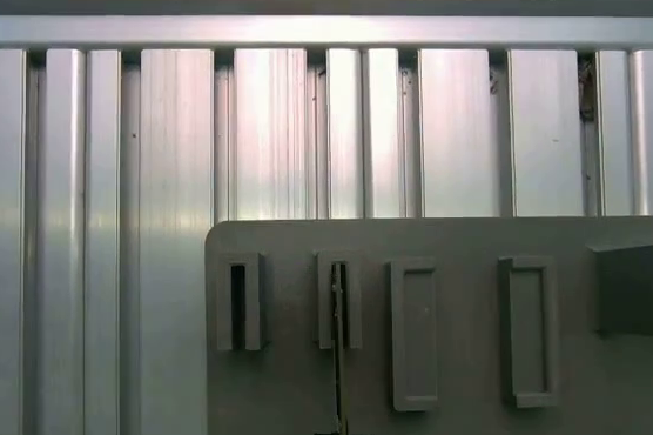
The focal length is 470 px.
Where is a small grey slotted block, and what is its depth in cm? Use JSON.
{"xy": [643, 279], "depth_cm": 16.6}
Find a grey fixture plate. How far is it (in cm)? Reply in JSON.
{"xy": [613, 417], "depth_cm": 19.0}
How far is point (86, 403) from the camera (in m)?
0.192
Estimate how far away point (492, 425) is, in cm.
18.8
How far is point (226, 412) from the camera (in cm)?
18.7
